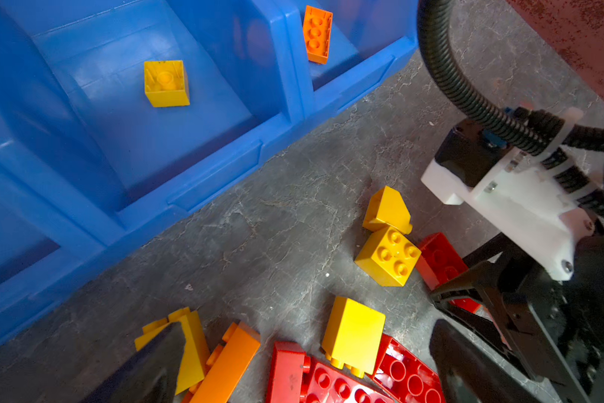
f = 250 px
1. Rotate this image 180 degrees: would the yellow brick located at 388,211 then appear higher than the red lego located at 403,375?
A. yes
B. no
B
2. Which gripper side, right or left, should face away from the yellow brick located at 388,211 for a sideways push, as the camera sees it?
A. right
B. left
B
